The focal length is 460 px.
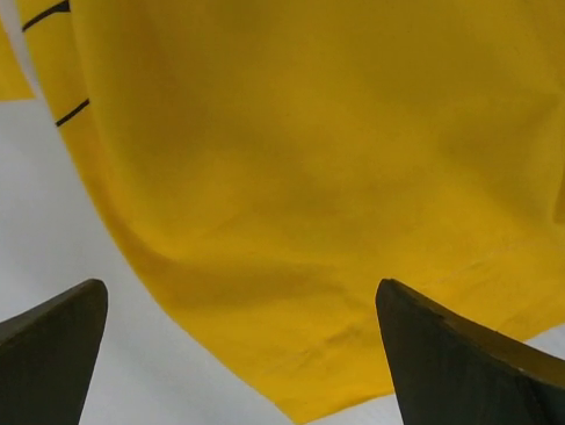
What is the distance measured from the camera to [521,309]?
0.187 m

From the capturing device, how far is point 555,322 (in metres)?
0.187

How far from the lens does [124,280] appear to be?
0.207 meters

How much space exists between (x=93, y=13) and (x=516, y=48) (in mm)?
141

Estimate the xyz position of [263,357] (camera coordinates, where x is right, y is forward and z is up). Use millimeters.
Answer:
(-9, 212, -68)

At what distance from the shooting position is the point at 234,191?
0.179 meters

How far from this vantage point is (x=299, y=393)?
8.66 inches

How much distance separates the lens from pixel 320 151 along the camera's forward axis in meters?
0.169

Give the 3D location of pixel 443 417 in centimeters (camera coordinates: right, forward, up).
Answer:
(3.5, 10.1, -4.5)

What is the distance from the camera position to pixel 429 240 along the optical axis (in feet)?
0.586

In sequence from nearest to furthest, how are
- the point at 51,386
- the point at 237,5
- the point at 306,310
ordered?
the point at 51,386 < the point at 237,5 < the point at 306,310

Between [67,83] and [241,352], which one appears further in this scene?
[241,352]

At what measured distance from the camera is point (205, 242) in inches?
7.46

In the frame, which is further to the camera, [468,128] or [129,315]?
[129,315]

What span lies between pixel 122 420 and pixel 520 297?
0.213m

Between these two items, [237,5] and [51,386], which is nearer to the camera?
[51,386]

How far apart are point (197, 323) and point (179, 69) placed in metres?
0.111

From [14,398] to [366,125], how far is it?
13.2cm

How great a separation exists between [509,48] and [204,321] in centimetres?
15.8

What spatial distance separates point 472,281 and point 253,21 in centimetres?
12.9

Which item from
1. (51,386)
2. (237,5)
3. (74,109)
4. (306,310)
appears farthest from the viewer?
(306,310)

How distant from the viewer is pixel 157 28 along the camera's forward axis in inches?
6.22

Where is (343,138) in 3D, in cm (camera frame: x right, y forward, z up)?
(2.2, 16.6, 2.6)
